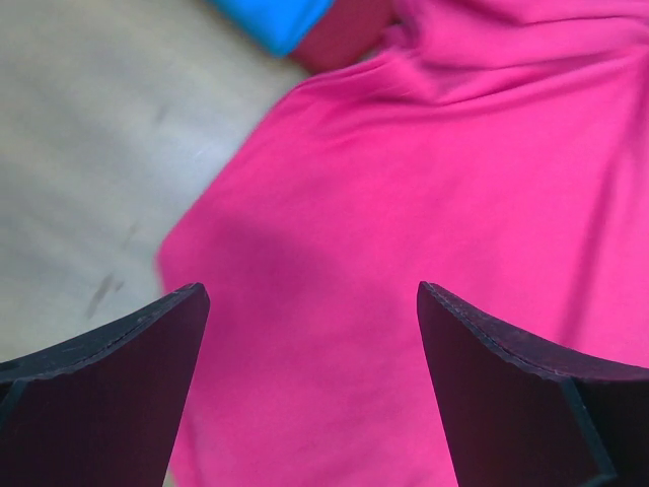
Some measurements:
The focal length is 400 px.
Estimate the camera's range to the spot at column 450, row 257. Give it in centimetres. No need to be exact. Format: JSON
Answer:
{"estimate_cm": 22}
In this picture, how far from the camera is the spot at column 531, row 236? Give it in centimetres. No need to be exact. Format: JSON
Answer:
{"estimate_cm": 23}
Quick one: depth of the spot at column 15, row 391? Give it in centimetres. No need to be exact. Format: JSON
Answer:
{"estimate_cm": 6}
